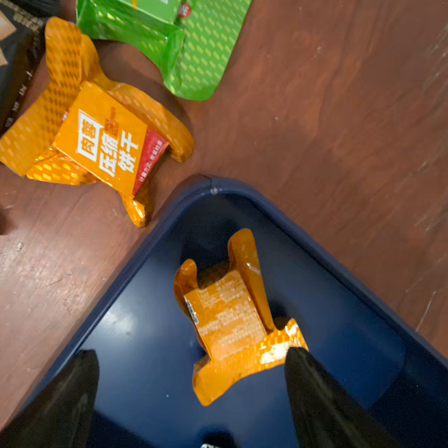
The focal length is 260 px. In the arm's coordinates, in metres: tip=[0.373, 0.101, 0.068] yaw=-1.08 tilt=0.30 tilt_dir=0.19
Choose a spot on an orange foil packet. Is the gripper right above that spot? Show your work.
Orange foil packet: at (229, 323)
Where the gripper would land: (191, 316)
Offset right in the image ≈ 0.020 m
Offset up in the image ≈ -0.004 m
Image right, in the arm's axes = (cos(yaw), sin(yaw)) = (cos(-1.08), sin(-1.08)) = (0.471, -0.882)
Image up, in the arm's axes = (-sin(yaw), cos(yaw)) = (0.882, 0.471)
Move = offset right × image right + offset up × image up = 0.020 × (0.471, -0.882) + (-0.004) × (0.882, 0.471) = (0.006, -0.020) m
New position = tip + move = (0.373, 0.101) + (0.006, -0.020) = (0.379, 0.081) m
Length of the move = √(0.006² + (-0.020)²) = 0.021 m
Lined up (within 0.02 m)? 0.021 ≥ 0.02, so no
